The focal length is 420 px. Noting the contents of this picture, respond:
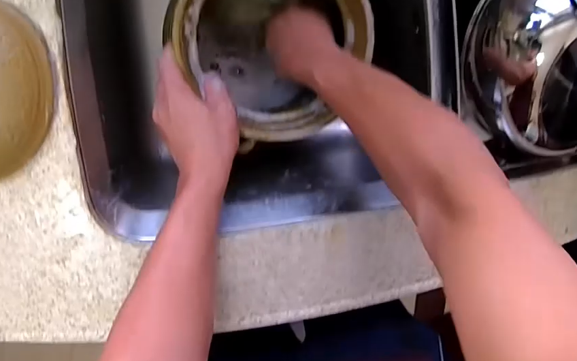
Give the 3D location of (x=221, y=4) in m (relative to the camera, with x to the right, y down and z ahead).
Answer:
(-0.089, -0.237, 0.530)

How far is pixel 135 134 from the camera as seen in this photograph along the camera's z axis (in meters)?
0.524

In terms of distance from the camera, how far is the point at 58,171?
1.147ft

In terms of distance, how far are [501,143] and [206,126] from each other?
37.6 centimetres

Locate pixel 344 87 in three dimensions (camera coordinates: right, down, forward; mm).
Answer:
(50, -81, 360)

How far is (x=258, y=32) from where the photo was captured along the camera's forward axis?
0.553 meters

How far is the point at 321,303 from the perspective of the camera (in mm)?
454

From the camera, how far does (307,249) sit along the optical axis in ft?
1.406

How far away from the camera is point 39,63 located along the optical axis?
30.2 centimetres

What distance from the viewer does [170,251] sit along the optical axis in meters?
0.342

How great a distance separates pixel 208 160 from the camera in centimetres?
37.7

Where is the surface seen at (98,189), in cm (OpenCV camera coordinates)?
(-18.8, 1.1, 38.7)

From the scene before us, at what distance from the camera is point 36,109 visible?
0.310 m
